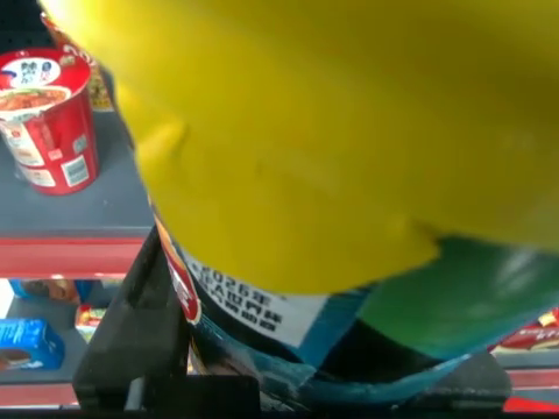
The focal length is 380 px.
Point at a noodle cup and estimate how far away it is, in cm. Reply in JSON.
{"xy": [23, 87], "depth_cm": 29.7}
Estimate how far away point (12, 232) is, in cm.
33.4
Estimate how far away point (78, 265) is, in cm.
34.5
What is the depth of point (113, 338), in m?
0.07
